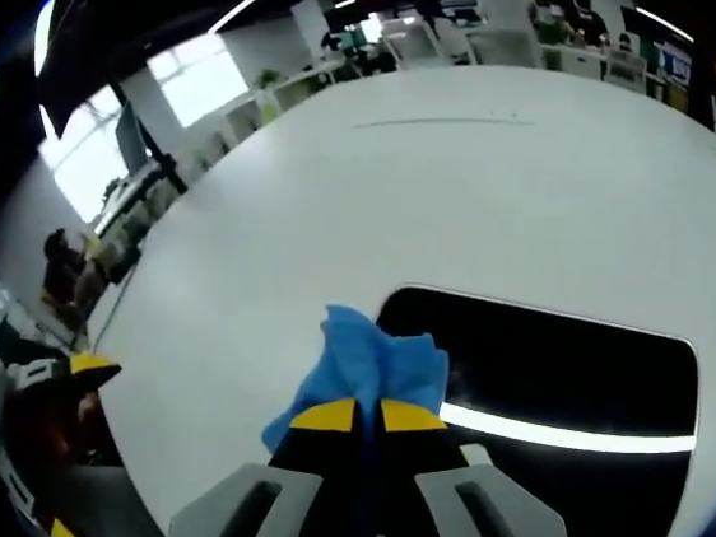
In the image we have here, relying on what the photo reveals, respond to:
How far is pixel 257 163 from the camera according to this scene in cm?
47.4

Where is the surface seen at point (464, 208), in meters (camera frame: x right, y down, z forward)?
(0.088, -0.051, 0.208)

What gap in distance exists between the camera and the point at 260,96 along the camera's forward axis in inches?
115.27

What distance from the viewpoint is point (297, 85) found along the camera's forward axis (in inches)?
125.06

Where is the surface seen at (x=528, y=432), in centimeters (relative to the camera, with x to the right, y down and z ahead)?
(8.1, 7.6, 9.0)

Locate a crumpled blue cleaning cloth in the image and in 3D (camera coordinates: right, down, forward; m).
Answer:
(372, 364), at (0.007, 0.042, 0.113)

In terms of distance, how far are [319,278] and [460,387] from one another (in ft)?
0.431

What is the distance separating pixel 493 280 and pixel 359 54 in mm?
4303

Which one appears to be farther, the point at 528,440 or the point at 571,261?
the point at 571,261

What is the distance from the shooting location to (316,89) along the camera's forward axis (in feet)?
11.416

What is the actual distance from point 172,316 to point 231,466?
19.1 centimetres

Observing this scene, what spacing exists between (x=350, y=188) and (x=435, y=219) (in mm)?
111

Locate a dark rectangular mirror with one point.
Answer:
[570,370]

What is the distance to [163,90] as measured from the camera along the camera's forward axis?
9.367 ft

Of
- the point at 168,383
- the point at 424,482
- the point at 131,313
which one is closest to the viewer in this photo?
the point at 424,482

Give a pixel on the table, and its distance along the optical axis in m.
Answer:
(442, 186), 0.236 m

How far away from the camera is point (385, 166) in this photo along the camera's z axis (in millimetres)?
294

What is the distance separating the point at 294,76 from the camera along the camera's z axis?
302.9 centimetres

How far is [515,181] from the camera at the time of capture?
21.2 cm

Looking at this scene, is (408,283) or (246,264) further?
(246,264)
